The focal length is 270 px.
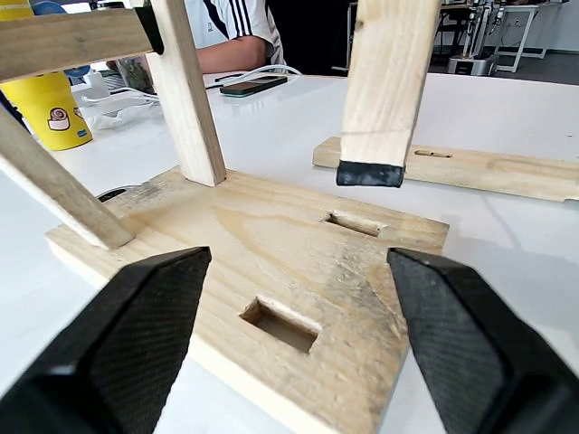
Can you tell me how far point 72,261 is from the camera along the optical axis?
0.182 m

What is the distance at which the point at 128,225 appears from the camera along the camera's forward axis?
194mm

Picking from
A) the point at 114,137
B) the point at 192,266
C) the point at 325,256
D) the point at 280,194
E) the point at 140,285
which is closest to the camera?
the point at 140,285

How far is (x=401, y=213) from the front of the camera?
0.184 m

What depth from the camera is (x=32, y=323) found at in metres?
0.165

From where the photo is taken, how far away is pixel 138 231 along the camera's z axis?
7.41 inches

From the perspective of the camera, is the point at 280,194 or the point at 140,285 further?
the point at 280,194

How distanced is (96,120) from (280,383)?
583 millimetres

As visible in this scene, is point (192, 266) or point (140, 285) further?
point (192, 266)

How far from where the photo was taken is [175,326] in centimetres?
7.5

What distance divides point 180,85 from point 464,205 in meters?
0.232

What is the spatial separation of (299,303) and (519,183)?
0.210m

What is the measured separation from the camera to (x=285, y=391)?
0.333ft

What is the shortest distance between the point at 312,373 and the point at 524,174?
9.10 inches

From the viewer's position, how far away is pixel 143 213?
204 mm

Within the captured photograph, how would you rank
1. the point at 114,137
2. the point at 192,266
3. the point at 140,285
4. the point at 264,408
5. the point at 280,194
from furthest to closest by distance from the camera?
the point at 114,137
the point at 280,194
the point at 264,408
the point at 192,266
the point at 140,285

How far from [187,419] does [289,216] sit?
0.124m

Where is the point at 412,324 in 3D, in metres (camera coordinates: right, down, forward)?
(0.034, 0.026, 0.081)

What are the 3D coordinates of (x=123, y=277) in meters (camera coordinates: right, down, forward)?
(-0.041, 0.010, 0.065)

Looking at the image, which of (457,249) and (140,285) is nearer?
(140,285)

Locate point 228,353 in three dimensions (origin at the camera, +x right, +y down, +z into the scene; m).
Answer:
(-0.028, 0.048, 0.114)

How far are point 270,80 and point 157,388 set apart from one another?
0.692 metres

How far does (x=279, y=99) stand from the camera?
1.705 feet
